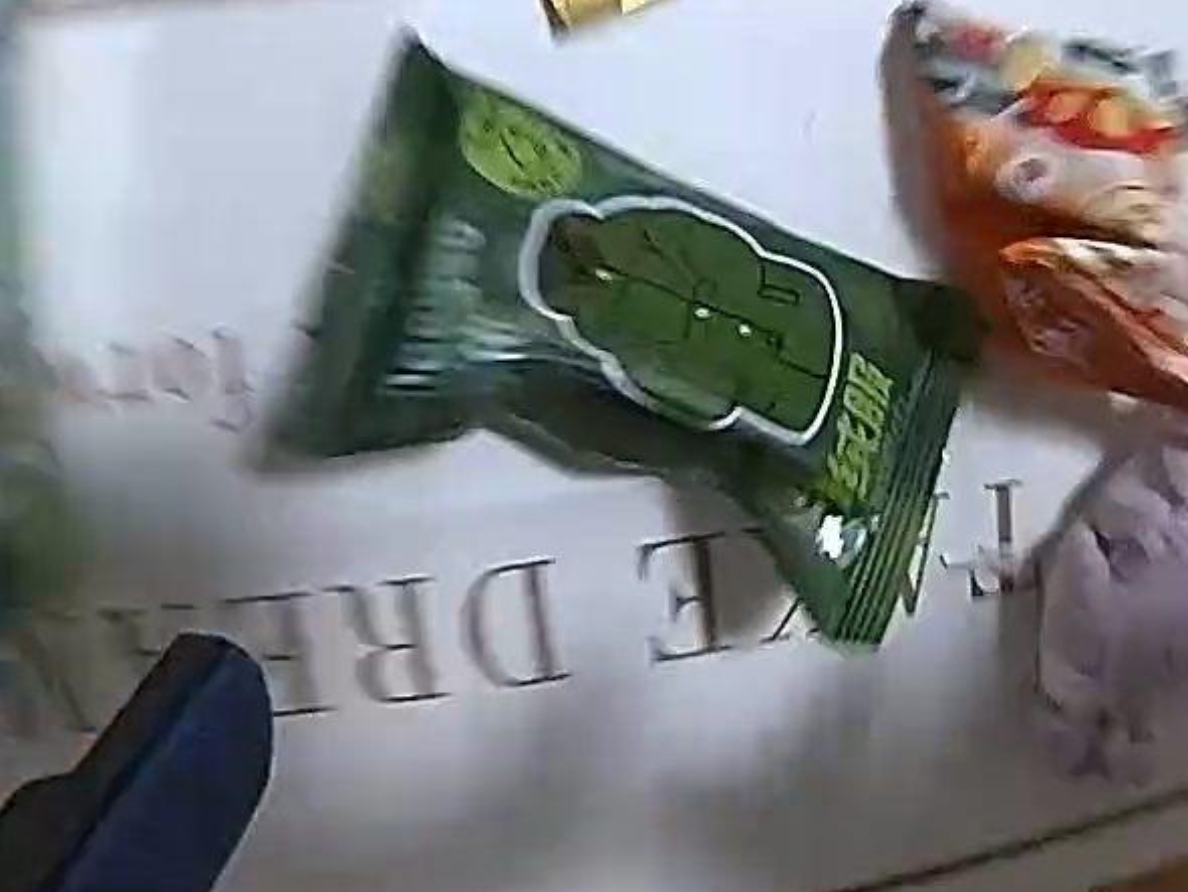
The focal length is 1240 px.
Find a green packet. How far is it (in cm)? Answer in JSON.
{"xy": [534, 288], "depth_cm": 18.7}
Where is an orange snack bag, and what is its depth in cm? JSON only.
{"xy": [1060, 143], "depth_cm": 21.6}
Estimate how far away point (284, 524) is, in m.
0.208
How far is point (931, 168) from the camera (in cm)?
23.1
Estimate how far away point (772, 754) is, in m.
0.237
